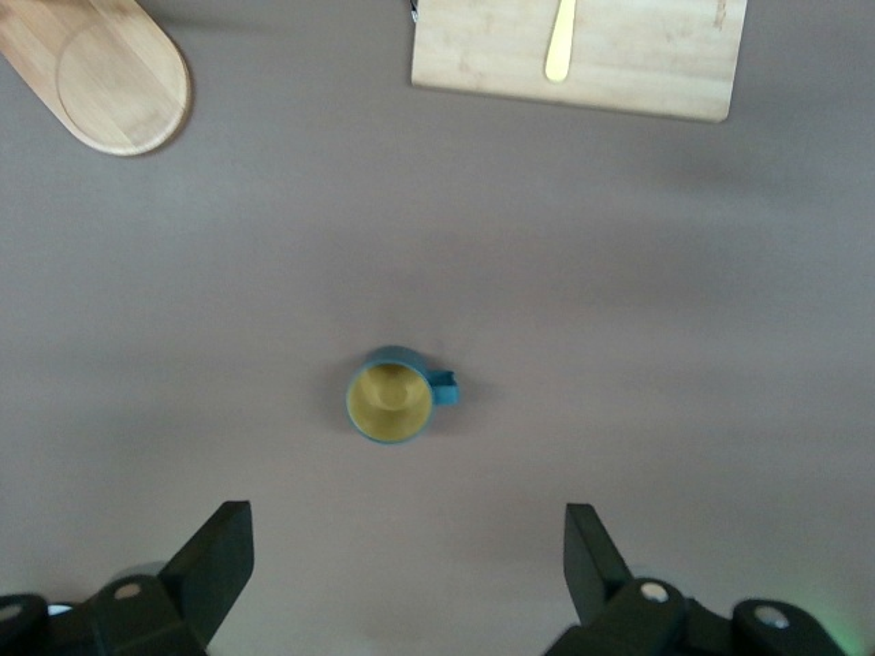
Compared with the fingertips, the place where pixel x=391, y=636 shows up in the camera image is lower.
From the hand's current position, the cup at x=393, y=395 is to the left.
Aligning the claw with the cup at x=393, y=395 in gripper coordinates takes 0.044 metres left and 0.042 metres down.
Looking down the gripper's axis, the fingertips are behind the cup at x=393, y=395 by 0.413 metres.
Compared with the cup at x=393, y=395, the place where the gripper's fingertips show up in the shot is lower.
